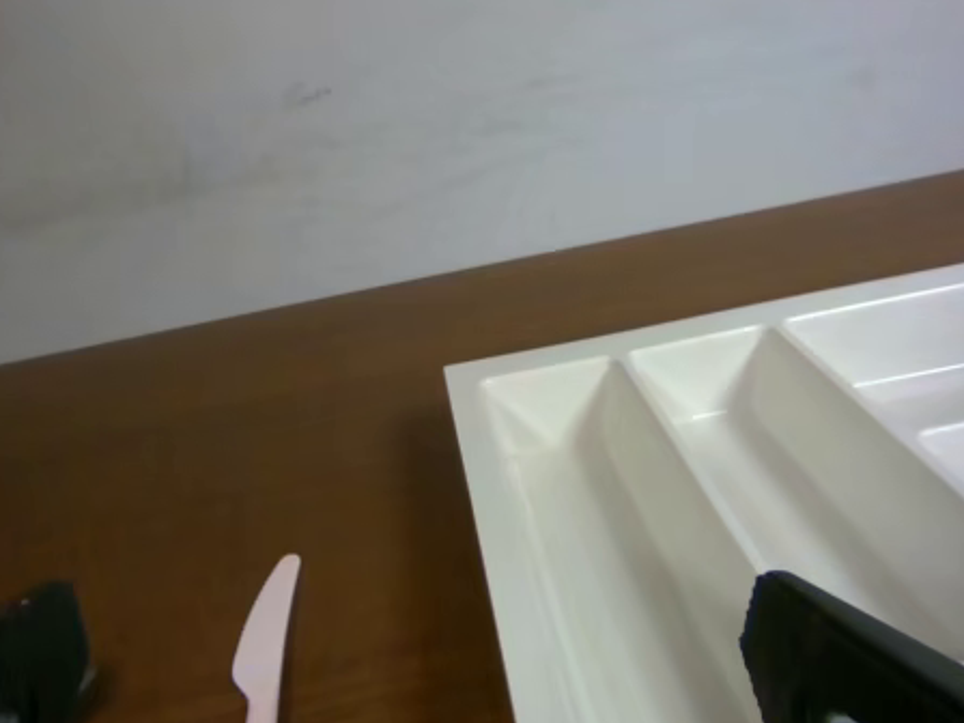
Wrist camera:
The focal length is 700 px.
How far up or down in the gripper frame must the TCP shift to be aligned with the knife in inches?
=> Down: 6.9 inches
How far are you from the tray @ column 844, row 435? Measure from the fingertips. In inches, please.
=> 11.4 inches
How deep is the knife relative to the fingertips, in the gripper's pointing direction in inches?
=> 5.5 inches
